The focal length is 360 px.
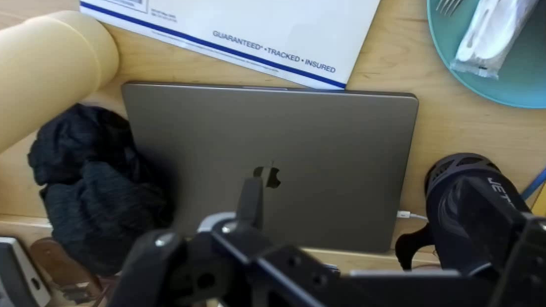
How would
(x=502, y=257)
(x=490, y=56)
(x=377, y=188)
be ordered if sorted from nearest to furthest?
(x=502, y=257) → (x=490, y=56) → (x=377, y=188)

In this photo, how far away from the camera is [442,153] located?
0.438 m

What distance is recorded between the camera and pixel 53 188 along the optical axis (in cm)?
44.5

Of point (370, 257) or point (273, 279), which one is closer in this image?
point (273, 279)

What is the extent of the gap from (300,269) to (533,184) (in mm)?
468

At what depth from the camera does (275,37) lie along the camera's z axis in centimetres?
39.5

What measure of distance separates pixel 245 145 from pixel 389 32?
21.6 cm

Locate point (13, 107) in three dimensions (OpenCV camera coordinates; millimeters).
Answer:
(-207, -37, 302)

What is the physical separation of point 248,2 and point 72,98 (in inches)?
7.99

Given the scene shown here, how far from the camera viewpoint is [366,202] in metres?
0.494

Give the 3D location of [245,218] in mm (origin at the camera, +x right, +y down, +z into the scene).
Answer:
(-9, 22, 125)

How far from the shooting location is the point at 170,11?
0.400 metres

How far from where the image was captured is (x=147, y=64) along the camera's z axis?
438 millimetres

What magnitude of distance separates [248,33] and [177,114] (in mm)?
134

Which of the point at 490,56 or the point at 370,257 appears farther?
the point at 370,257

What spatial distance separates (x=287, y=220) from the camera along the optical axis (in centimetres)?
52.6

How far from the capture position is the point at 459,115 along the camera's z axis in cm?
40.7

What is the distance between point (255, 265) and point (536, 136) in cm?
44.1

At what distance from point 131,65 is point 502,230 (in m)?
0.423

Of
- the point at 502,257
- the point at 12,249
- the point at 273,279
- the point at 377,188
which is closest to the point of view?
the point at 273,279

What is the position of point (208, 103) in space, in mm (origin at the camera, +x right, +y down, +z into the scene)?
(-77, -60, 441)

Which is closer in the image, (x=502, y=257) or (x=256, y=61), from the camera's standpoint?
(x=502, y=257)

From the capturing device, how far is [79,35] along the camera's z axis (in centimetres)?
38.2
